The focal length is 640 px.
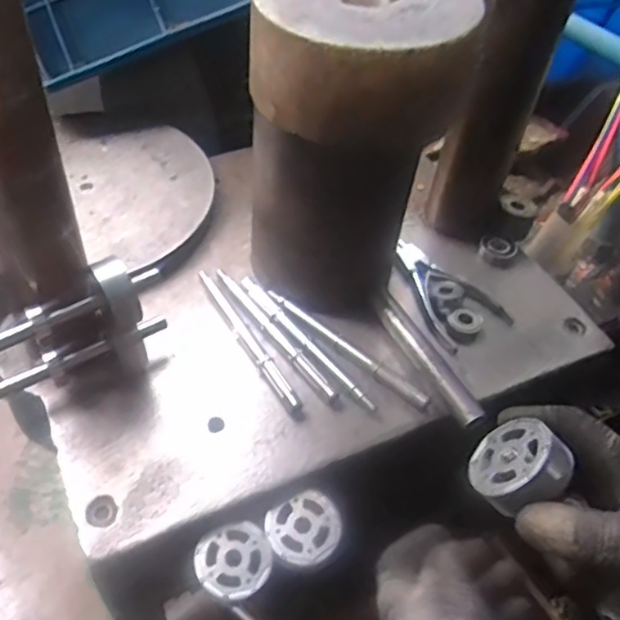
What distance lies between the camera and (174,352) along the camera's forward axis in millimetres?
523

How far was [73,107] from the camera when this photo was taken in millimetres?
1047

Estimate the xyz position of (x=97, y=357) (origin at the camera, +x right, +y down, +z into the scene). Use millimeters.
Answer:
(-163, 36, 477)

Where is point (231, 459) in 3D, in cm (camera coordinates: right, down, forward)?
(-5.8, 10.9, 46.5)

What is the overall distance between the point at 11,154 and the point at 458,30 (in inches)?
10.79

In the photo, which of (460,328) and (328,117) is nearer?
(328,117)

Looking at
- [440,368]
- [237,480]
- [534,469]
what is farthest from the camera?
[440,368]

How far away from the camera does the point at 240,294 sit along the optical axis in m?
0.557

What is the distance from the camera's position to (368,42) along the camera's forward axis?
1.193ft

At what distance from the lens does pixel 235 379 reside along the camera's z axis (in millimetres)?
511

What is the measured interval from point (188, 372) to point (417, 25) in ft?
0.993

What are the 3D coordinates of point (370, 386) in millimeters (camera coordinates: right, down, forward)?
(48, 61, 516)

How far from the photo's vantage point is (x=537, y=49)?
1.669 feet

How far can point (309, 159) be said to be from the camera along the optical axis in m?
0.441

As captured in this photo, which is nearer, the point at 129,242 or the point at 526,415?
the point at 526,415

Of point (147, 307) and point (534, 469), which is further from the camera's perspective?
point (147, 307)

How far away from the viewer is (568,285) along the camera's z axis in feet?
2.401

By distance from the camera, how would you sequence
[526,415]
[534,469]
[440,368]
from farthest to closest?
[440,368] → [526,415] → [534,469]

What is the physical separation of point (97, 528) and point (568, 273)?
0.556 m

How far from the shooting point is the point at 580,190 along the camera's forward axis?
0.665 meters

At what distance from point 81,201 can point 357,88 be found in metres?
0.329

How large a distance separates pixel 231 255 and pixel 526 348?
27.1 cm

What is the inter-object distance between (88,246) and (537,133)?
56.2 cm
